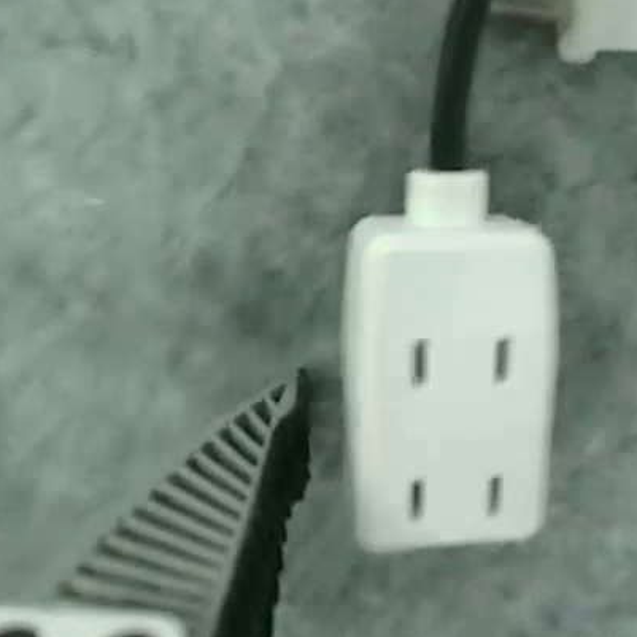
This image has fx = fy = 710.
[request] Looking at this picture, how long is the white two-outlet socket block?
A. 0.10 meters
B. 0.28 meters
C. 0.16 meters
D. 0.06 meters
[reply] D.
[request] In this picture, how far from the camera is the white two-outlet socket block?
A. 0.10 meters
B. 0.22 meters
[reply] A.
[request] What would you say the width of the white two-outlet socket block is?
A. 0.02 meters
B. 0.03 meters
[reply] B.
